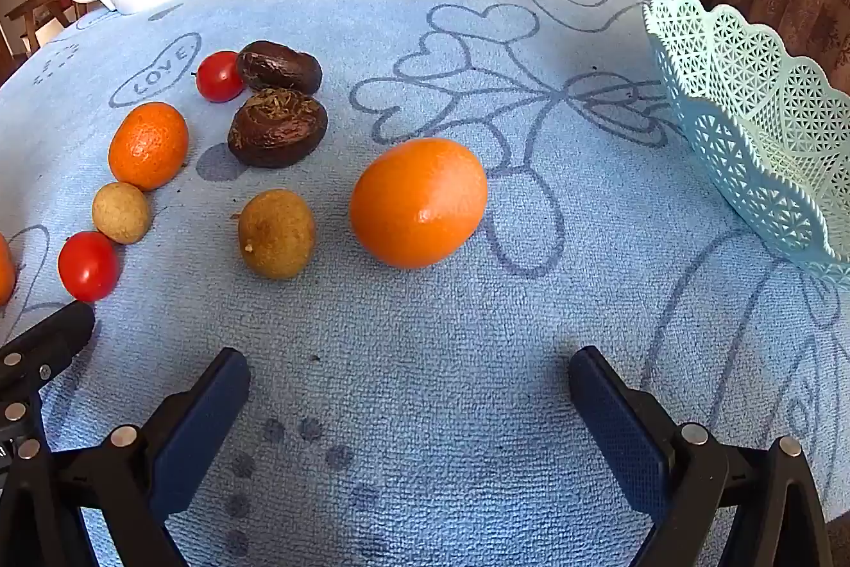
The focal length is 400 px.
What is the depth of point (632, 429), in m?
0.068
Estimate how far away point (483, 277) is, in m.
0.127
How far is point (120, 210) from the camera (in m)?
0.123
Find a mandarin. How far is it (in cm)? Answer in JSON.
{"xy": [418, 201], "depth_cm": 10.8}
